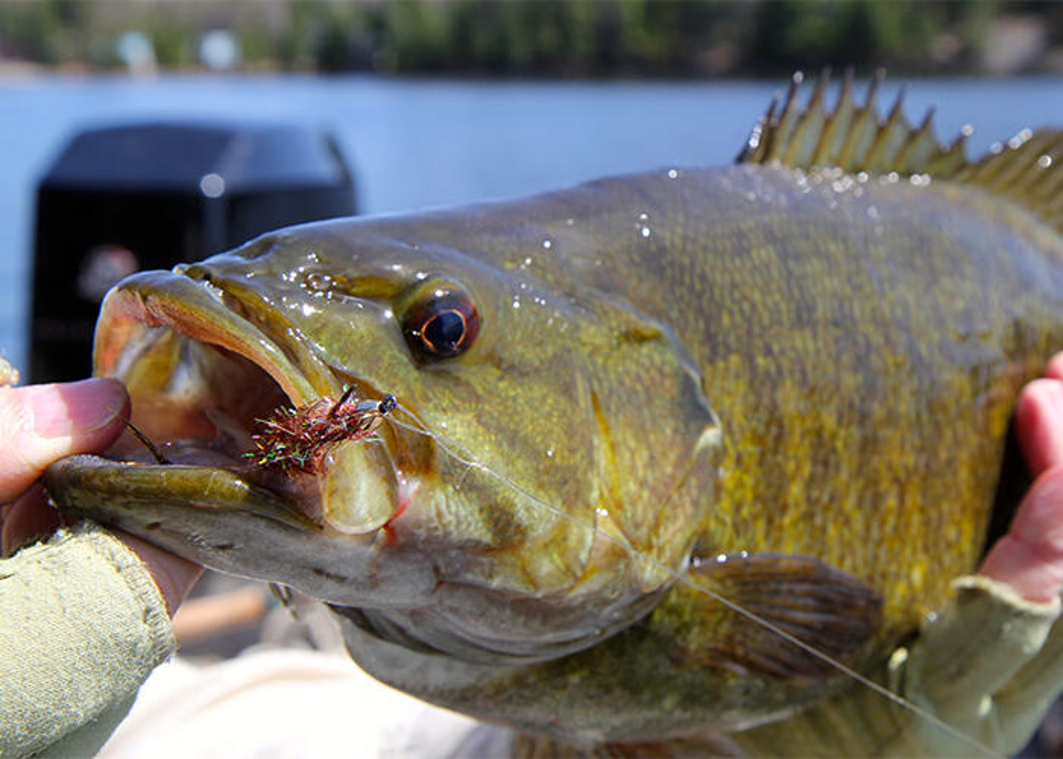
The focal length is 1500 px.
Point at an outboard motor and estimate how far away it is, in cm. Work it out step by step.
Location: (163, 213)
Endpoints: (35, 280), (327, 134)
Size in pixels = √((327 − 35)² + (280 − 134)²) = 326 px
Physical size ≈ 50.0 cm
Distance from the camera = focal length × physical size / size in pixels = 1500 × 50.0 / 326 = 230.1 cm
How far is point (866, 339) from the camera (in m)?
1.09
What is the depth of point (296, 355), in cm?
79.2
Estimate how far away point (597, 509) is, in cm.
90.0
